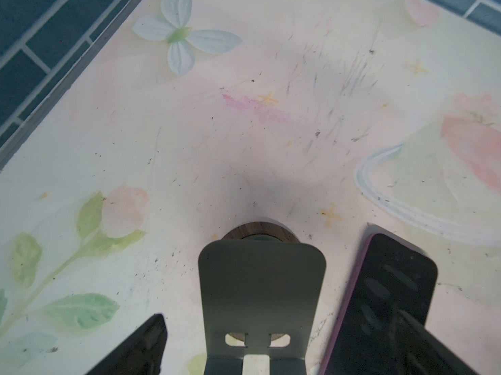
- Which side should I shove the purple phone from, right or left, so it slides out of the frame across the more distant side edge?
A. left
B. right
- B
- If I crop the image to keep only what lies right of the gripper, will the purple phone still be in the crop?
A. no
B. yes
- B
